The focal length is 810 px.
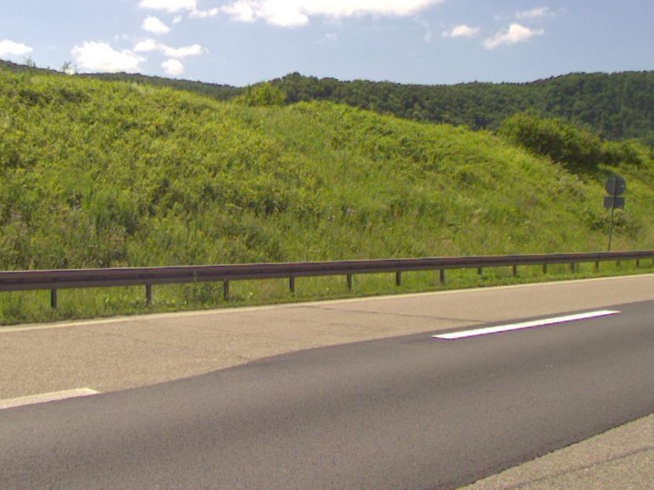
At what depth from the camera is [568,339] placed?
11445mm

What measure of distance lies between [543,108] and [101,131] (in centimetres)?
4011

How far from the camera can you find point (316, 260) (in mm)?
22173

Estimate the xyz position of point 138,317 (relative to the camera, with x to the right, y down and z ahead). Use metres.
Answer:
(-3.00, 1.13, 12.76)

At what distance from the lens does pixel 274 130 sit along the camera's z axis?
30977mm

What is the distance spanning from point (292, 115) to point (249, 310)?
2110 centimetres

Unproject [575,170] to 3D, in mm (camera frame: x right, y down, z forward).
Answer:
(14937, -4468, 54113)

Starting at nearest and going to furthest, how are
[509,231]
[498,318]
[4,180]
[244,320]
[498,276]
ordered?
1. [244,320]
2. [498,318]
3. [4,180]
4. [498,276]
5. [509,231]

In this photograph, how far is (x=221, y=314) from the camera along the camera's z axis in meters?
13.7

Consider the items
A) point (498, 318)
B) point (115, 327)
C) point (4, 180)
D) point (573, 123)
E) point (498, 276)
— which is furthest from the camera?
point (573, 123)

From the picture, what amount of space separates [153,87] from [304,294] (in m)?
15.4

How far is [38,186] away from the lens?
58.3ft

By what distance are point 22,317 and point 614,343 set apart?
325 inches

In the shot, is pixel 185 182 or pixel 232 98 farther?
pixel 232 98

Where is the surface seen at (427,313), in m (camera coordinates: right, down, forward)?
(1.65, 1.13, 14.55)

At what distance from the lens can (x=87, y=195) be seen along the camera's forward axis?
18.5 meters

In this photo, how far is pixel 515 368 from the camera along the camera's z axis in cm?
907

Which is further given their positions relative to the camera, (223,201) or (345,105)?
(345,105)

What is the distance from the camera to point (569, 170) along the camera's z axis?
53.2m

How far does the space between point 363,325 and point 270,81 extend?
2881 centimetres

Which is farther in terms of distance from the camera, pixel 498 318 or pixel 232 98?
pixel 232 98

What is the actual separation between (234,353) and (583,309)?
8434 mm

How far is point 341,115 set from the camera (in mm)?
38110
